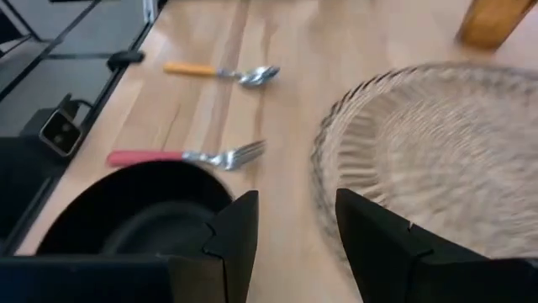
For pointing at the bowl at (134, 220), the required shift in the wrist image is down.
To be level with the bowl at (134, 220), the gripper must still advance 0.137 m.
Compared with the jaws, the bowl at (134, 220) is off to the left.
